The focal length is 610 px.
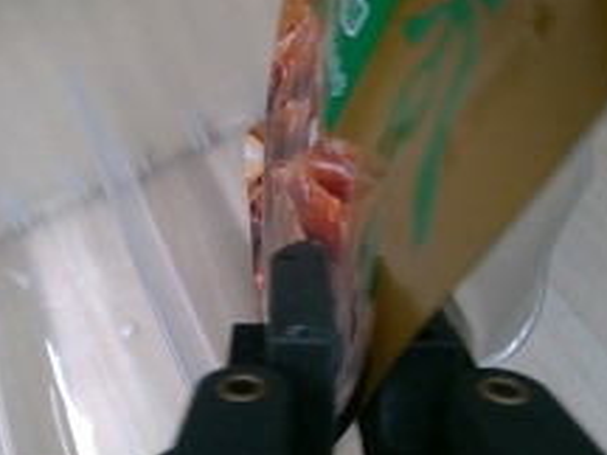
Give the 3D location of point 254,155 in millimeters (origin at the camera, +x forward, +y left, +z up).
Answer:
(234, 19, 27)

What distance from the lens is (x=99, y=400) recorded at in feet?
0.659

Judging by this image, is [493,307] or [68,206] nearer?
[493,307]

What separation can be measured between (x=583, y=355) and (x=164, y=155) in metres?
0.165

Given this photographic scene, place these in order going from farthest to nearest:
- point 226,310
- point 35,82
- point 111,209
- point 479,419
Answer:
1. point 111,209
2. point 226,310
3. point 35,82
4. point 479,419

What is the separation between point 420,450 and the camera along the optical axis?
74 millimetres

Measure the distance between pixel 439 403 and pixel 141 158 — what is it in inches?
7.33

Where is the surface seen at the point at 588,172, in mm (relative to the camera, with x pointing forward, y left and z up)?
(220, -100, 19)

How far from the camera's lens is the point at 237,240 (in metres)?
0.225

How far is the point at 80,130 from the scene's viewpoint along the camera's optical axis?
0.213 metres

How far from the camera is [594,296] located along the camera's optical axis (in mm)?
205

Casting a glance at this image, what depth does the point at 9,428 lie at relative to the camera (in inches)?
7.82

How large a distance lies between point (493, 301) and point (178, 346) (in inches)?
4.19

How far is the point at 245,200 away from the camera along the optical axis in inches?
9.12

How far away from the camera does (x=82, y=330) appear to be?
0.697ft

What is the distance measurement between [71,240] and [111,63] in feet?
0.230

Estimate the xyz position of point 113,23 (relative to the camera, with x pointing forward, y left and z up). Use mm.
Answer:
(189, 59, 63)

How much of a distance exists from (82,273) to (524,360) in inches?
6.14

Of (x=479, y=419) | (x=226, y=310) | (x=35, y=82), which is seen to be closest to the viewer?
(x=479, y=419)

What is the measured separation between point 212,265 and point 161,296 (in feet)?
0.069

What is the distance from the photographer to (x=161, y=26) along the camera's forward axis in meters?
0.198

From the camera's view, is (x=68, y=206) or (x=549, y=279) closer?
(x=549, y=279)
